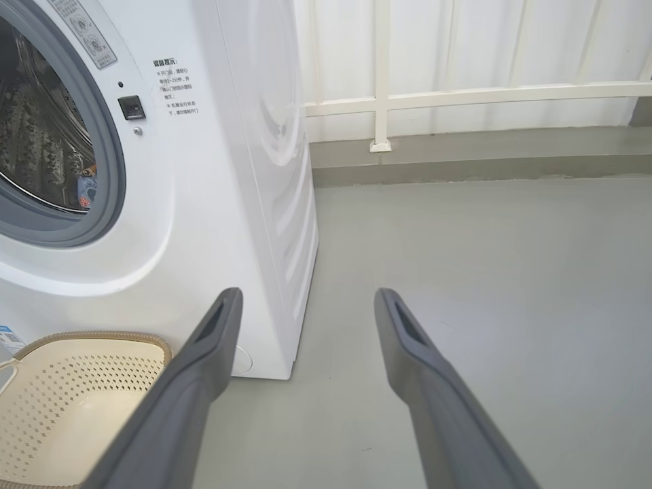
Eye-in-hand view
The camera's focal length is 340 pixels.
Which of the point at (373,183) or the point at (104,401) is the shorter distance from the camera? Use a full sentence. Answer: Of the point at (373,183) and the point at (104,401), the one in front from the camera's view is the point at (104,401).
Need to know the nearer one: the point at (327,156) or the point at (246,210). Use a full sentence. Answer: Measured from the camera, the closer of the point at (327,156) and the point at (246,210) is the point at (246,210).
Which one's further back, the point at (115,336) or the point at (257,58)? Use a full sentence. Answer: Checking the point at (115,336) against the point at (257,58), the farther from the camera turns out to be the point at (115,336).
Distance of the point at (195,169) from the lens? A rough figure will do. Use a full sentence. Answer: The range from the camera to the point at (195,169) is 31 cm.
